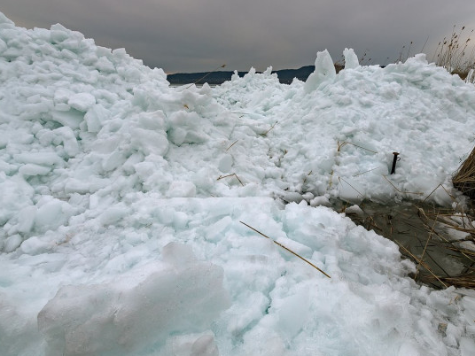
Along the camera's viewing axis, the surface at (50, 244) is eight feet out.
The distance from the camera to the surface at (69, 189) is ten feet.
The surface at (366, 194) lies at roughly twelve feet from the camera.
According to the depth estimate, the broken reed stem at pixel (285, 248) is eight feet from the camera.
